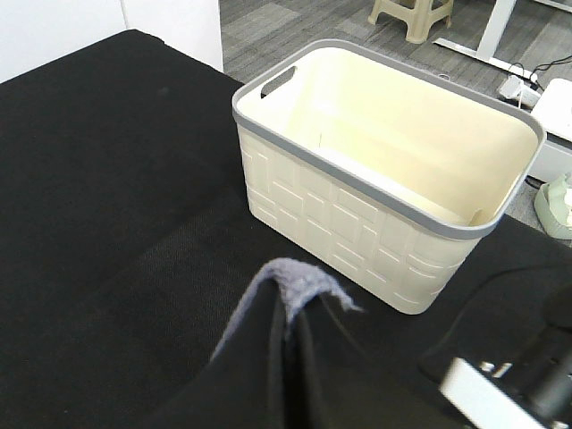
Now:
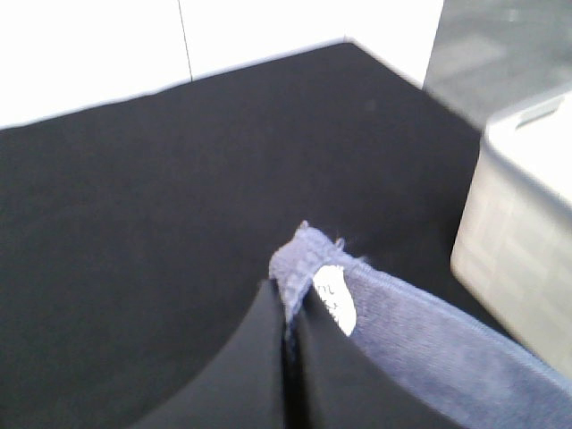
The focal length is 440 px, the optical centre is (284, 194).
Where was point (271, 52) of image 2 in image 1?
[52, 52]
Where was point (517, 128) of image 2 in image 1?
[262, 96]
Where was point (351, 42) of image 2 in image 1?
[134, 28]
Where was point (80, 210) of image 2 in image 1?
out of view
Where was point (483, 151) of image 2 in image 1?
[237, 118]
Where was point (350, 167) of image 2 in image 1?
[153, 150]
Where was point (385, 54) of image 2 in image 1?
[176, 34]
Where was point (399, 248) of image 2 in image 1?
[206, 210]
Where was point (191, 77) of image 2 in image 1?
out of view
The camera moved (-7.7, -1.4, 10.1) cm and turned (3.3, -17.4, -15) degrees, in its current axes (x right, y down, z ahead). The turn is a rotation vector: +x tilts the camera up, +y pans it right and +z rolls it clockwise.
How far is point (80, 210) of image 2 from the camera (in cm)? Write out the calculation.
In image 1: out of view, so can't triangulate
Estimated depth ≈ 67.3 cm
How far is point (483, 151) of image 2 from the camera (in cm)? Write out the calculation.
In image 1: (237, 118)
Lens distortion: small
Corrected for the turn = (237, 118) rotated by (-3.3, 17.4, 15) degrees = (389, 151)
Shift in x = 389 - 483 = -94 px
Pixels from centre = 389 - 284 = 105 px
Depth = (focal length × move right - pixels from centre × move ahead) / shift = (440 × (-7.7) - 105 × 10.1) / (-94) = (-3388 - 1060.5) / (-94) = -4448.5 / (-94) = 47.3 cm
